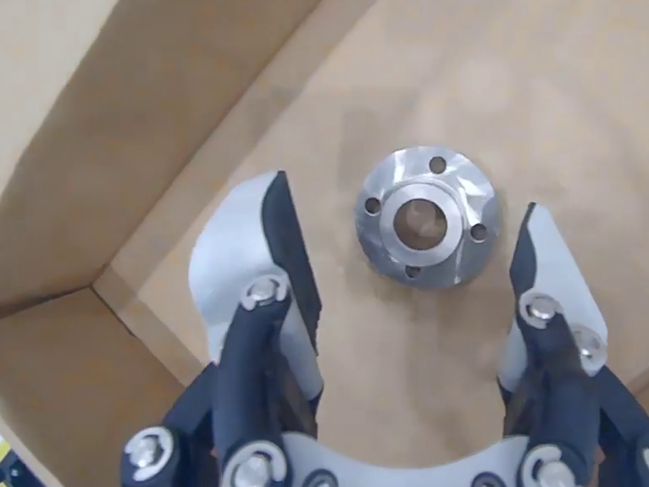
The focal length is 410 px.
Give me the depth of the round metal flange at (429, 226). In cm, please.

Somewhere near 15.2cm.

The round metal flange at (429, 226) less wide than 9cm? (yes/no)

Yes.

